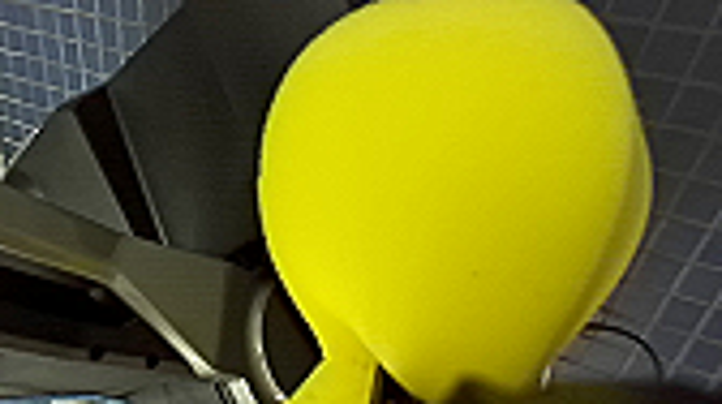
Query: whether the point at (277, 333) is farther from the viewer than the point at (655, 255)
Reply YES or NO.
Result: NO
Query: Compute the depth of the point at (75, 174) in camera coordinates. Answer in centimeters.
Result: 41.6
Query: 30 cm — is the point at (165, 186) closer than that to the camera? Reply YES or NO.
Result: NO
Query: I need the actual distance from the point at (62, 169) to the point at (165, 195), not the on-screen one. Answer in centimeters.
Result: 13.4
Query: Range to the point at (118, 96)? Answer in centimeters.
Result: 42.5
Query: What's the camera's distance to the point at (165, 195)? Answer in centimeters.
Result: 40.2
